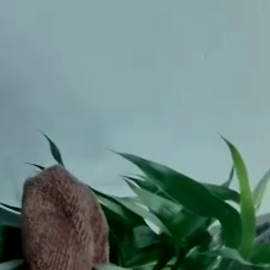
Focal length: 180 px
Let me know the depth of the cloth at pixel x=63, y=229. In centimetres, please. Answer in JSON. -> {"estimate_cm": 7.5}
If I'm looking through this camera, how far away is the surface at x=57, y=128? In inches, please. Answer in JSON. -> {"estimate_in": 10.5}
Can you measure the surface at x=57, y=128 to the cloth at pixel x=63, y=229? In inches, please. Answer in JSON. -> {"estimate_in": 8.5}
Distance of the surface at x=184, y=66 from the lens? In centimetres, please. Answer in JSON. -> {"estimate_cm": 27.5}
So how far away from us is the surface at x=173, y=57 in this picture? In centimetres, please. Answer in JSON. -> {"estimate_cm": 26.2}
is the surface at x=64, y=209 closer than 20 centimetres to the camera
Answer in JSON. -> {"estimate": true}
